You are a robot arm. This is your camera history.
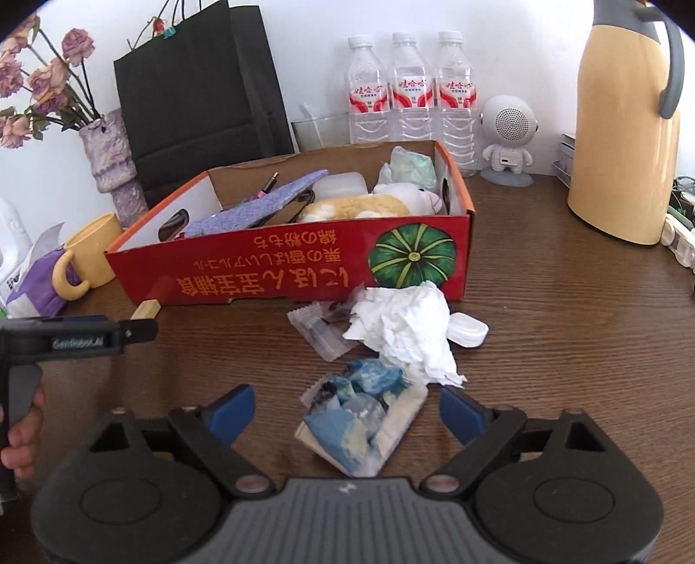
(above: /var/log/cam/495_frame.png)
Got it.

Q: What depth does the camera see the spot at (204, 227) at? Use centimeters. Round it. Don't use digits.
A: thirty centimetres
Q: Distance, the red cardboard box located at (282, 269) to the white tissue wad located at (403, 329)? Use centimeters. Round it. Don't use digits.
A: eleven centimetres
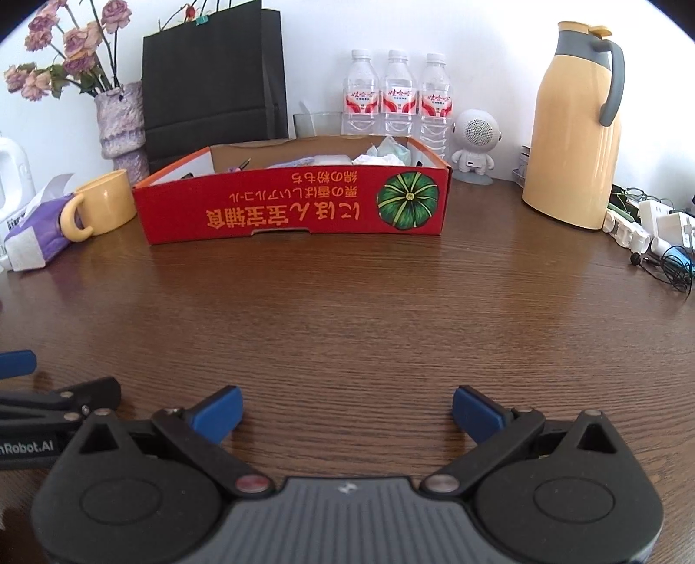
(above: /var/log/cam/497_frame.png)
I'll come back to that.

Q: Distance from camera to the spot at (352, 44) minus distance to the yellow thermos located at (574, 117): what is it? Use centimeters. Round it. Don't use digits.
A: fourteen centimetres
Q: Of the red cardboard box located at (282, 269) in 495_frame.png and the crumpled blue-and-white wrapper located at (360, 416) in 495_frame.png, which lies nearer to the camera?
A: the crumpled blue-and-white wrapper
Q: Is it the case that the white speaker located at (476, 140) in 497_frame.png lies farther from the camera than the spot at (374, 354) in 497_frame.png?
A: yes
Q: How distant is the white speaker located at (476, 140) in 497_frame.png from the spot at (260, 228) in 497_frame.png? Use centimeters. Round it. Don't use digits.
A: forty centimetres
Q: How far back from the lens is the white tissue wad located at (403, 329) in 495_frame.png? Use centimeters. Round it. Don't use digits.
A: eighteen centimetres
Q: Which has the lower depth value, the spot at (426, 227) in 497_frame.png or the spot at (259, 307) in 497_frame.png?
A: the spot at (259, 307) in 497_frame.png
